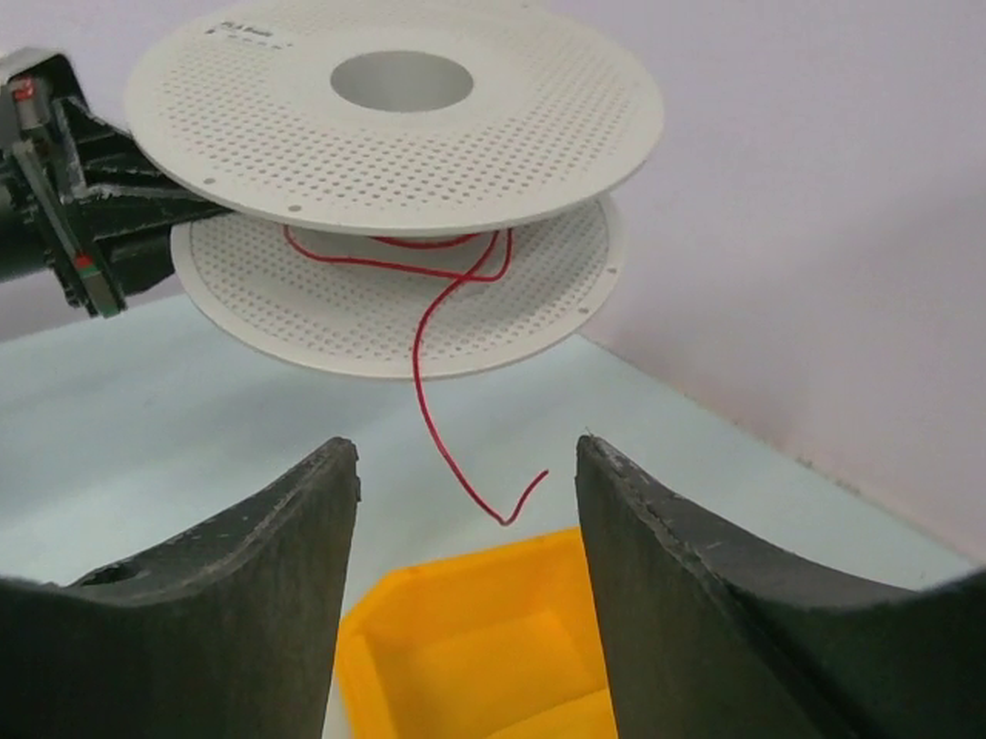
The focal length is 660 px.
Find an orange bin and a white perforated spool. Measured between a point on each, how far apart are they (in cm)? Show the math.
Orange bin: at (469, 653), depth ~ 44.6 cm
White perforated spool: at (319, 162), depth ~ 19.9 cm
Offset across the image ~ 25.7 cm
Depth offset = 44.6 - 19.9 = 24.7 cm
Total distance = sqrt(offset across the image**2 + depth offset**2) = sqrt(25.7**2 + 24.7**2) = 35.6 cm
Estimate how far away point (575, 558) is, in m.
0.448
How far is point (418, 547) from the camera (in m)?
0.515
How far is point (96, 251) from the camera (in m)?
0.266
